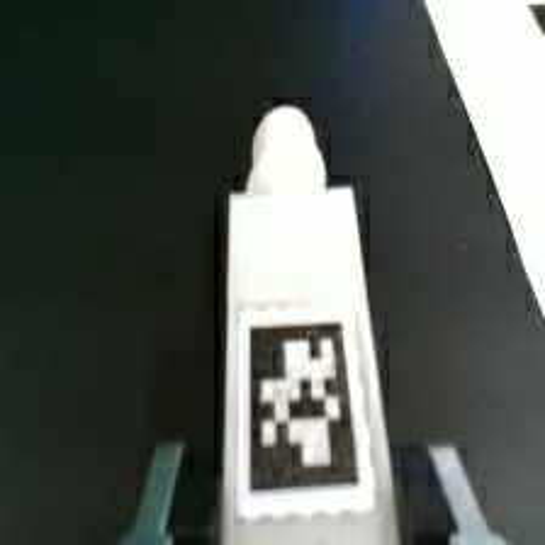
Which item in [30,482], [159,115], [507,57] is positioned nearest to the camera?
[30,482]

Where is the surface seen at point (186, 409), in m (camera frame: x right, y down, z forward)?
(-0.025, 0.022, 0.106)

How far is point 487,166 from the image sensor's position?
147 millimetres

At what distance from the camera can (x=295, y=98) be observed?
0.159 m

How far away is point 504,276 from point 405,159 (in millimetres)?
41

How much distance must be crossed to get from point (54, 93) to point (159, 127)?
46 mm

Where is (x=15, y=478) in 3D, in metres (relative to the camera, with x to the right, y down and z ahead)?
(-0.067, 0.030, 0.099)

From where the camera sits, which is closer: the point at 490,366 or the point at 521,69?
the point at 490,366

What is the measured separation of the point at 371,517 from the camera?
6.2 centimetres

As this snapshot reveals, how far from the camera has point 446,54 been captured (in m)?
0.174

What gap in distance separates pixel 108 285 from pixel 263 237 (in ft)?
0.209

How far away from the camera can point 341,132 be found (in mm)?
152

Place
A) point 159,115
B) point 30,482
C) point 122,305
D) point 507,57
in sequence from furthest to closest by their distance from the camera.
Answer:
point 507,57, point 159,115, point 122,305, point 30,482

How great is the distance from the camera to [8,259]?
12.5 centimetres

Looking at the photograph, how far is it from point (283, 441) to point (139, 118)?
0.373 feet

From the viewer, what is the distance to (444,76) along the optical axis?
0.168 m

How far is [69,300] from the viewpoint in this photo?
4.69 inches

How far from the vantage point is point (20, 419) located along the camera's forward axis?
0.105m

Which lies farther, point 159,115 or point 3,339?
point 159,115

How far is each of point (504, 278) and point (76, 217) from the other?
0.472 ft

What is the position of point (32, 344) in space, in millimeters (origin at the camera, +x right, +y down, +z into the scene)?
(-72, 13, 114)

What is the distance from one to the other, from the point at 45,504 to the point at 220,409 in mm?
45

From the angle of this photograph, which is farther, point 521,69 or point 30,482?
point 521,69
